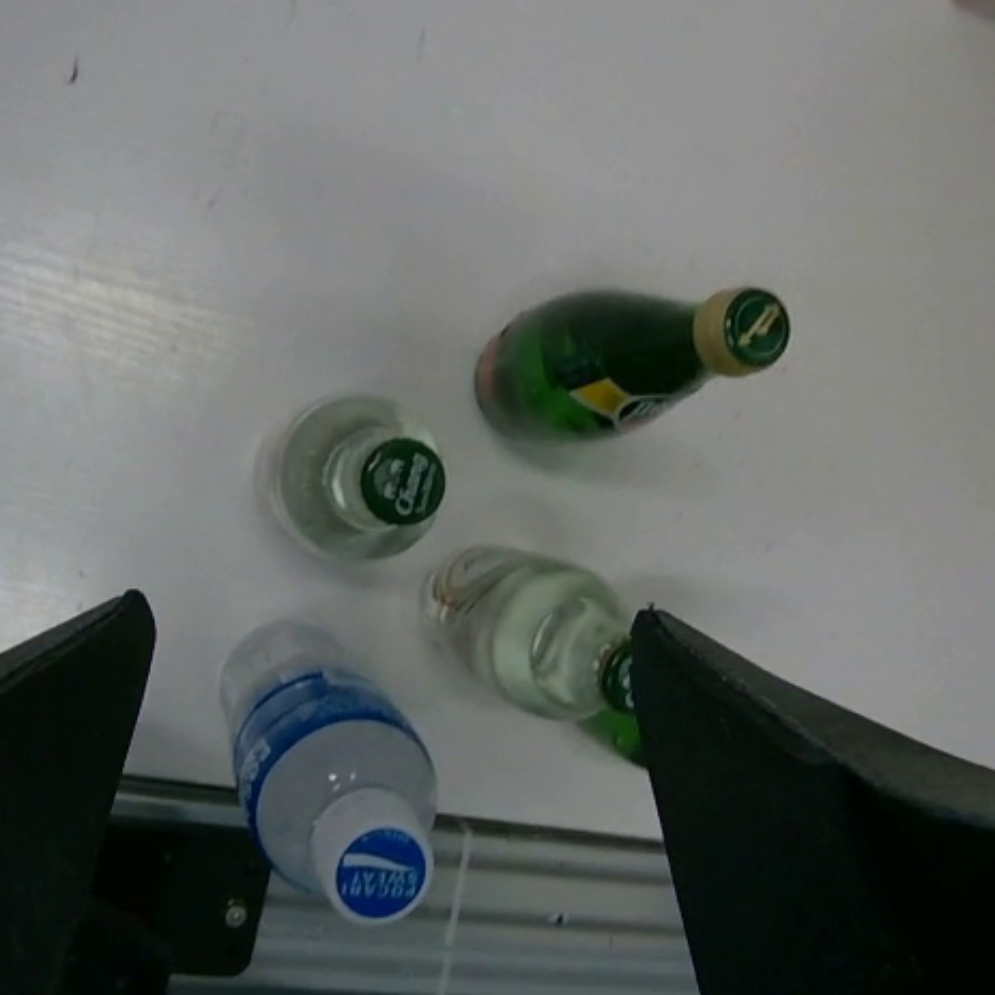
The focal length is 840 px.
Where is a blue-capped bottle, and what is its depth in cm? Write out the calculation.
Pixel: (332, 763)
Endpoints: (249, 827), (406, 722)
Span in the image = √((406 - 249)² + (827 - 722)²) = 189 px
Physical span ≈ 5.8 cm
Depth = focal length · physical span / span in the image = 840 · 5.8 / 189 = 25.8 cm
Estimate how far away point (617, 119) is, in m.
0.45
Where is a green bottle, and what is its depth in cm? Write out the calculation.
Pixel: (589, 364)
Endpoints: (630, 292), (632, 426)
Span in the image = √((632 - 630)² + (426 - 292)²) = 134 px
Physical span ≈ 5.2 cm
Depth = focal length · physical span / span in the image = 840 · 5.2 / 134 = 32.6 cm
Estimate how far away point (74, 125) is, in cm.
37.5
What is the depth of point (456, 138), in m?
0.42
